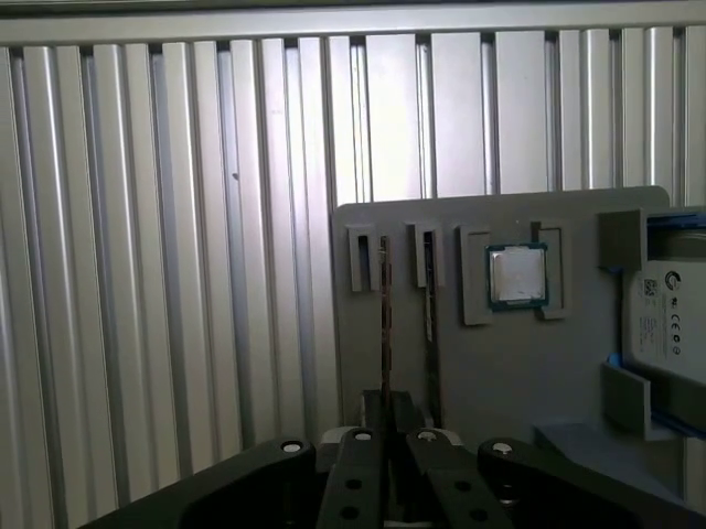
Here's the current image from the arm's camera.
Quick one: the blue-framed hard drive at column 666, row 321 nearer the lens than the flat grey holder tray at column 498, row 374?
yep
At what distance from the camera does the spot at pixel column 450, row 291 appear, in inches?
9.9
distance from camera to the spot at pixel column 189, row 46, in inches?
9.9
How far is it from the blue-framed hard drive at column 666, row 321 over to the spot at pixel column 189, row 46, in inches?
11.8
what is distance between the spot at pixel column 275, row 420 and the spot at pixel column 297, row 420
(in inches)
0.5
